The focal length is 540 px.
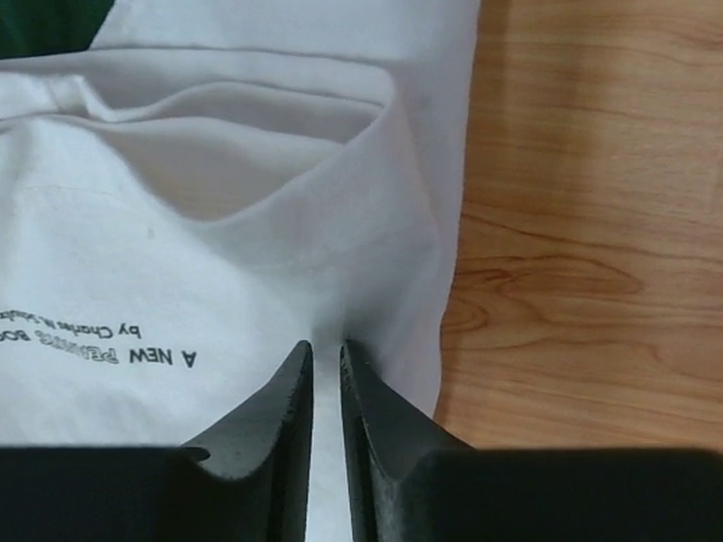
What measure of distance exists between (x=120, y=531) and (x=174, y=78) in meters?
0.115

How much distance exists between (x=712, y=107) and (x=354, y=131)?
0.073 m

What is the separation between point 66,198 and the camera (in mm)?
137

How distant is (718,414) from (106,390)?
0.594 ft

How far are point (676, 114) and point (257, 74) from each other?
90 millimetres

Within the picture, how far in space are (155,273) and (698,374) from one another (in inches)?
5.64

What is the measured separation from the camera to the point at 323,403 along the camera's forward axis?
151 mm

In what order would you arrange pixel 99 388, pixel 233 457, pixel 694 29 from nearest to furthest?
pixel 233 457 → pixel 694 29 → pixel 99 388

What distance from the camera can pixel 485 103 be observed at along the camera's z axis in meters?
0.127

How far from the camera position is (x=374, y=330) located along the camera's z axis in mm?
138

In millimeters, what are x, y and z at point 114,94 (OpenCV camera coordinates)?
(-58, -41, 124)

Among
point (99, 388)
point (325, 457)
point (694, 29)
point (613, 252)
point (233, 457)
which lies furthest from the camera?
point (99, 388)

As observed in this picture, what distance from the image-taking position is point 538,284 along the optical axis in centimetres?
14.0

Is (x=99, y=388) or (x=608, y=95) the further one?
(x=99, y=388)

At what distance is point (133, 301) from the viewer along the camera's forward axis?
0.152 metres

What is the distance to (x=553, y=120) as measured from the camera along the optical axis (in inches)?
4.87

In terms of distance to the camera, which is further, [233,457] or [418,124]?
[418,124]

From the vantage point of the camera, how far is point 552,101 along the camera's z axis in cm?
12.2

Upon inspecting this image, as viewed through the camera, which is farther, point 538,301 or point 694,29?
point 538,301

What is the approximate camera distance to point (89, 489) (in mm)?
32

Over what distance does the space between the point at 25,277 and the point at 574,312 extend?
0.156 metres

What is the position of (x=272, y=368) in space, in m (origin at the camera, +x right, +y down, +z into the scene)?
(-0.026, 0.028, 0.153)

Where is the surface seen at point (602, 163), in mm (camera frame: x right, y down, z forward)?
(54, -24, 125)
